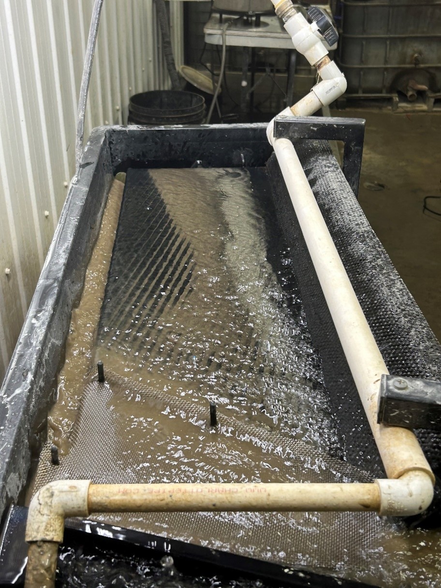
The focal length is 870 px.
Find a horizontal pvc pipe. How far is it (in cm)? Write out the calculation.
Pixel: (348, 317)
Edges: (280, 139), (404, 473)
Span in the image = √((404 − 280)² + (473 − 139)²) = 356 px
Actual span ≈ 46.1 cm
Distance from the camera = focal length × actual span ÷ span in the image = 870 × 46.1 ÷ 356 = 112.7 cm
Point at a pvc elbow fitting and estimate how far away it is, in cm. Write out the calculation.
Pixel: (56, 508)
Edges: (26, 539), (84, 479)
Span in the image = √((84 − 26)² + (539 − 479)²) = 83 px
Actual span ≈ 9.0 cm
Distance from the camera = focal length × actual span ÷ span in the image = 870 × 9.0 ÷ 83 = 94.3 cm
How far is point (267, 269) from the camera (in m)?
1.53
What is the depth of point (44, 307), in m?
1.25
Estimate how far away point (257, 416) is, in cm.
122.5
